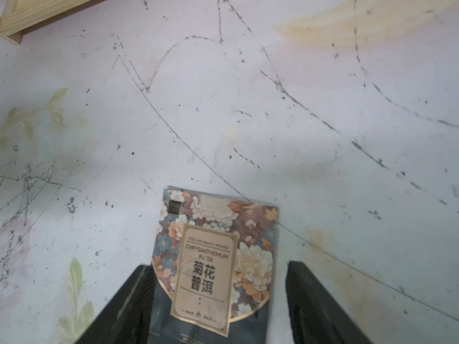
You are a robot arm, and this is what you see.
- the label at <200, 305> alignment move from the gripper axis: 1.1 cm left and 5.9 cm down
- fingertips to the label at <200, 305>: 6.5 cm
